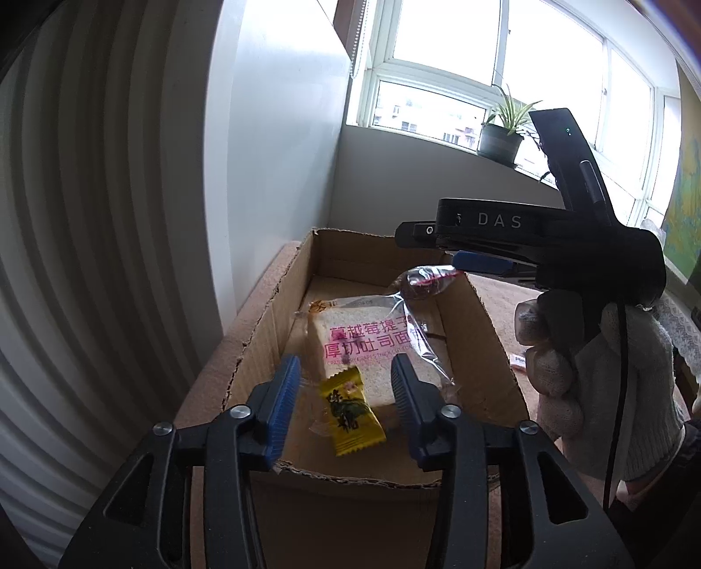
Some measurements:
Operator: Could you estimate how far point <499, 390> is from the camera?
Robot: Around 15.5 cm.
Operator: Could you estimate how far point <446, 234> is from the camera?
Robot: Around 12.4 cm.
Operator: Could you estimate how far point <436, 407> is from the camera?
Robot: Around 7.8 cm.
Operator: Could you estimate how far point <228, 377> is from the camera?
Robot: Around 19.5 cm.
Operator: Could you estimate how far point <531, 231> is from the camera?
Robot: Around 9.5 cm.
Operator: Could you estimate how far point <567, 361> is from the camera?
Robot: Around 9.7 cm.
